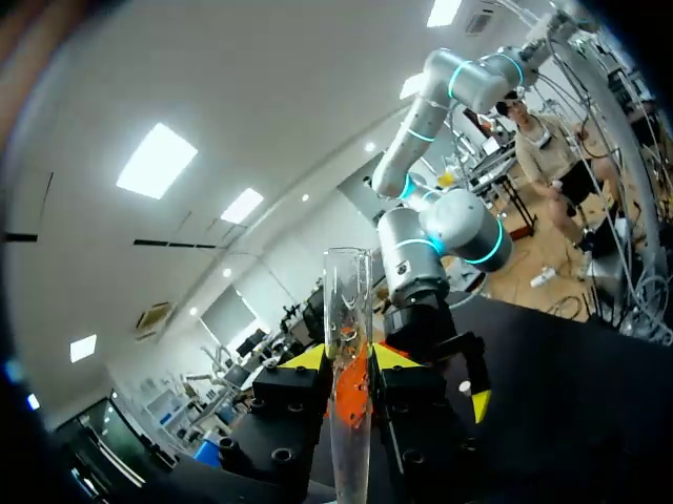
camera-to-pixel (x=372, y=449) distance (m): 0.34
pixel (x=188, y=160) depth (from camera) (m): 1.41
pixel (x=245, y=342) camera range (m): 5.09
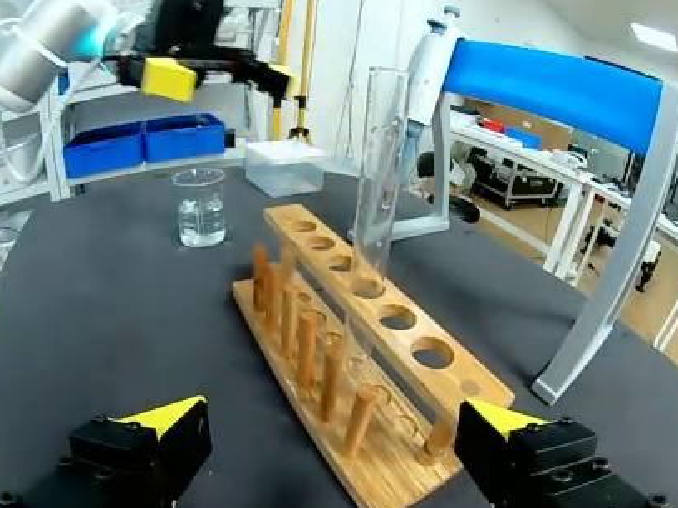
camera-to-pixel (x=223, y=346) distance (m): 0.27
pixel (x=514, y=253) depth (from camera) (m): 0.47
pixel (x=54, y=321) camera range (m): 0.25
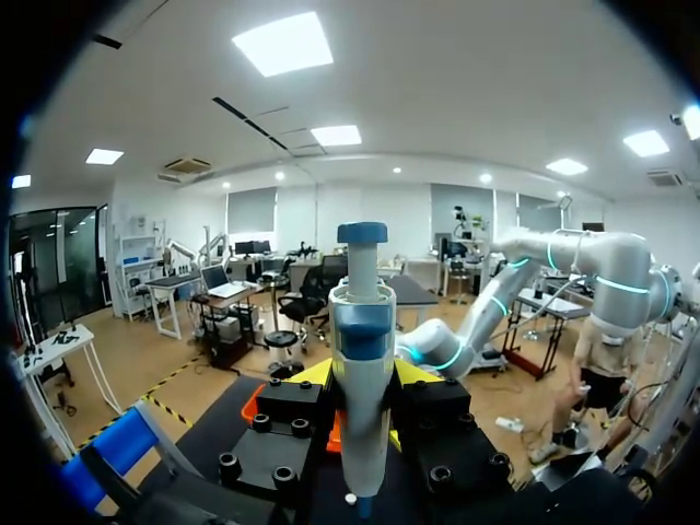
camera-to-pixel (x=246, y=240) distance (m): 5.47
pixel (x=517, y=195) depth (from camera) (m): 4.57
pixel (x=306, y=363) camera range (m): 2.18
